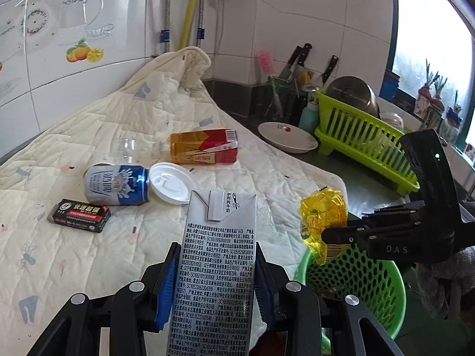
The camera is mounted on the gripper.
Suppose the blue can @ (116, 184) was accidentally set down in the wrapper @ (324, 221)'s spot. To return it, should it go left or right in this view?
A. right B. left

B

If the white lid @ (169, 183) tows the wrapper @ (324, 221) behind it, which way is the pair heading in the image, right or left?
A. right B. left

B

